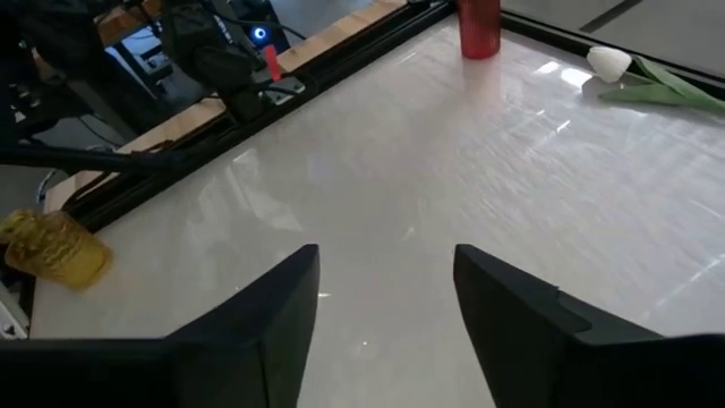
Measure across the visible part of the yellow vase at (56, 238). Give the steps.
Physical size ≈ 7.6 cm
Edges: (43, 278), (65, 214)
Size in the image = sqrt((65 - 43)^2 + (278 - 214)^2) = 68 px
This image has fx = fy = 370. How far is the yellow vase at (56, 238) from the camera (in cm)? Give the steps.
Depth = focal length * physical size / size in the image = 370 * 7.6 / 68 = 41.4 cm
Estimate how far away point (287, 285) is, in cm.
7.7
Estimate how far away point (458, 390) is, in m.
0.266
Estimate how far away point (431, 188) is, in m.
0.388
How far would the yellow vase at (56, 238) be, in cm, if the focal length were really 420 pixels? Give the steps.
Depth = focal length * physical size / size in the image = 420 * 7.6 / 68 = 46.9 cm
